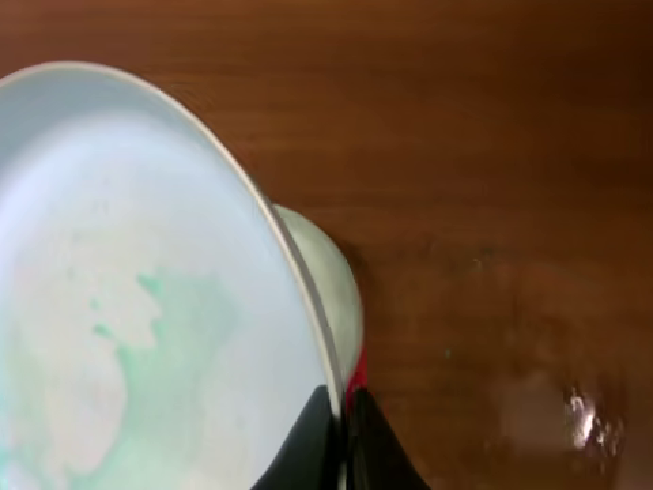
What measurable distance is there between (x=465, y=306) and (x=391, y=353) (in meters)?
0.07

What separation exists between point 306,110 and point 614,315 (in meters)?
0.31

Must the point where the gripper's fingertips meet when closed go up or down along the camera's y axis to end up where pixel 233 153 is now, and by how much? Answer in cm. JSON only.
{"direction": "up", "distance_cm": 11.5}

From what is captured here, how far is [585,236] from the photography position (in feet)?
1.20

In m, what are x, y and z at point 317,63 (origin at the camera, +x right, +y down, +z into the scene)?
(-0.008, -0.170, 0.411)

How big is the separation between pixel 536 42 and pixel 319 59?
0.683 feet

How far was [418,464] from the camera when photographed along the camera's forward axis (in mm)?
325

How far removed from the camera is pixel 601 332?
13.55 inches

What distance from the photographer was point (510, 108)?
0.40 m

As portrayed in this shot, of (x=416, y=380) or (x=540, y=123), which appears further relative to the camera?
(x=540, y=123)

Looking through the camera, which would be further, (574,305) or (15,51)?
(15,51)

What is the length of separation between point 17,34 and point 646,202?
0.60 meters

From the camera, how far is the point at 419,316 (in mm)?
352

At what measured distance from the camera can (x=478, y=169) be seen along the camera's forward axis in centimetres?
38.1

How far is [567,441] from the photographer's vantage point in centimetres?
32.6

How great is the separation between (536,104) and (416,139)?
0.12 metres

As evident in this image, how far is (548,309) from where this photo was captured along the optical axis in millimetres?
350

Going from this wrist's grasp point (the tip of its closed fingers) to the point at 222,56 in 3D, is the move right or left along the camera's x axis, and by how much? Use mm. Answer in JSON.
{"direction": "left", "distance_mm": 100}

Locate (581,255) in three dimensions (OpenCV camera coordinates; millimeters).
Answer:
(214, 9, 360)

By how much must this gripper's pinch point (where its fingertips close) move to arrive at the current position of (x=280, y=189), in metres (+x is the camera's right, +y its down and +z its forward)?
(-0.042, -0.082, 0.286)

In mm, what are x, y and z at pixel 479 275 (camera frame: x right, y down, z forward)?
(126, 25, 359)

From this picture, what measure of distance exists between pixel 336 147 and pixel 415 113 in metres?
0.08

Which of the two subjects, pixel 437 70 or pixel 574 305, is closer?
pixel 574 305

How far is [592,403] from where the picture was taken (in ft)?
1.09

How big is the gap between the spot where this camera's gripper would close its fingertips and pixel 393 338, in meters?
0.26
